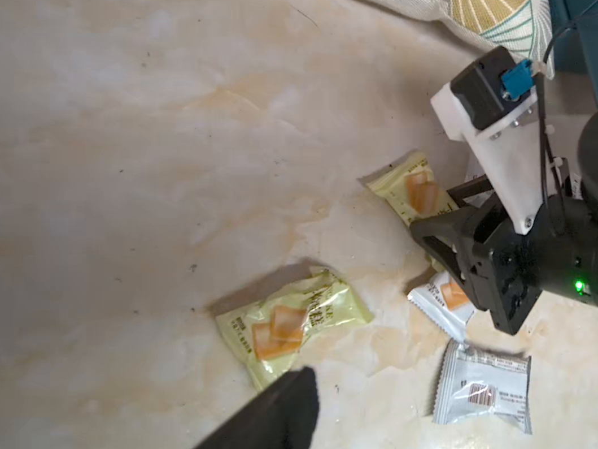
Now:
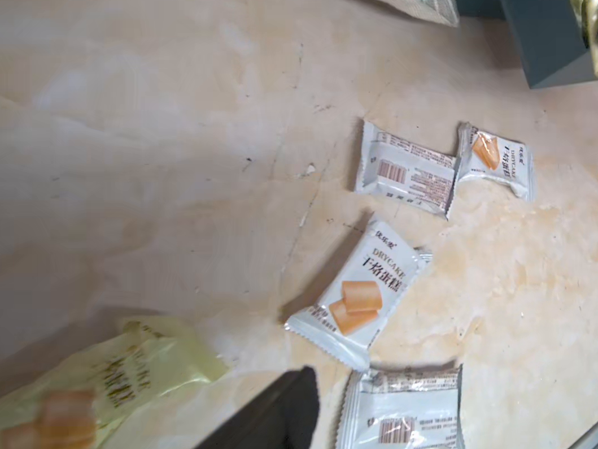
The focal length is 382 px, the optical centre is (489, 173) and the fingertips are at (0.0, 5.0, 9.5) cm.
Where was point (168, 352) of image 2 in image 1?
[343, 295]
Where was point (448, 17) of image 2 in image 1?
[546, 71]
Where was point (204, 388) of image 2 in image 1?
[354, 329]
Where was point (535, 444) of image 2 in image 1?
[583, 441]
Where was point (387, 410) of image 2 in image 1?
[476, 376]
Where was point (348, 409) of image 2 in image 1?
[446, 370]
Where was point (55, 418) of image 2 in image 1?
[280, 324]
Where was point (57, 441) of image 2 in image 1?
[282, 339]
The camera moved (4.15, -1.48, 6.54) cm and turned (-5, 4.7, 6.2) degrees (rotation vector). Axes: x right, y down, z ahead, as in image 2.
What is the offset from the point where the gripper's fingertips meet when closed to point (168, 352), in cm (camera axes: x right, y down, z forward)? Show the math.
Same point in image 1: (343, 295)
Lens distortion: small
Without the rotation = (343, 295) rotated by (5, -4.7, -6.2) degrees = (323, 279)
Disparity in x = 323 - 168 = 155 px
Pixels from centre = 323 - 489 = -166 px
Depth = (focal length * move right - pixels from centre * move ahead) / disparity = (382 * 4.15 - (-166) * 6.54) / 155 = (1585.3 - (-1085.64)) / 155 = 2670.94 / 155 = 17.2 cm
Right of the camera ≈ -14.5 cm
Down from the camera ≈ 7.6 cm
From the fingertips = (right, down, depth) - fingertips = (-14.5, 7.6, 17.2) - (0.0, 5.0, 9.5) = (-14.5, 2.6, 7.7) cm
Would closing now pinch that exact spot? no
